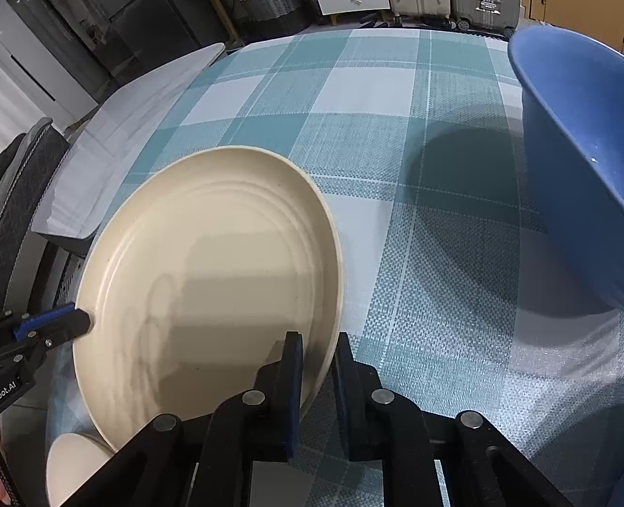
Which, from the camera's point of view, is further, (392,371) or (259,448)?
(392,371)

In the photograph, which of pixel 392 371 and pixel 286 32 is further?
pixel 286 32

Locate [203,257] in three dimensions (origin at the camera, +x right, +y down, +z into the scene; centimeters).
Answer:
(-6.8, 0.2, 17.4)

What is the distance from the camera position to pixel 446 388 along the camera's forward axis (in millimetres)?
110

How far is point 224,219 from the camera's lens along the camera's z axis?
0.180 m

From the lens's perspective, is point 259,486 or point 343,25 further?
point 343,25

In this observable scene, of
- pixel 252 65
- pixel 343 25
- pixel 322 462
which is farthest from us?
pixel 343 25

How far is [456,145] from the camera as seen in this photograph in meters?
0.162

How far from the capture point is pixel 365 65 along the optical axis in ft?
0.733

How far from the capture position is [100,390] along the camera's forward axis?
14.1 centimetres

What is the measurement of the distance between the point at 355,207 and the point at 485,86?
0.166 m

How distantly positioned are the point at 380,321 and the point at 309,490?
91 millimetres

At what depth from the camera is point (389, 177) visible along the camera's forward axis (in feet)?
0.540

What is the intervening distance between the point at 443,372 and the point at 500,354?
0.097 feet

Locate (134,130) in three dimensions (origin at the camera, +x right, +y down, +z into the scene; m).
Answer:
(-0.385, -0.274, 0.505)

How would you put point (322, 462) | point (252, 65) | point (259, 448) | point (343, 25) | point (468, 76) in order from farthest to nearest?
1. point (343, 25)
2. point (252, 65)
3. point (468, 76)
4. point (322, 462)
5. point (259, 448)

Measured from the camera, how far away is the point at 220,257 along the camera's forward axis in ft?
0.559

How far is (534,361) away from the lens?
10.1cm

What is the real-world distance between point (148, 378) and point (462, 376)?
0.183 m

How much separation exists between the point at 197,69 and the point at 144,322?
2.050ft

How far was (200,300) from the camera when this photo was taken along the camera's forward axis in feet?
0.540

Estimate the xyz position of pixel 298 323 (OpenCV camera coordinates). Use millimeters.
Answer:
(-7, 35, 141)

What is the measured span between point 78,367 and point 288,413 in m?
0.172
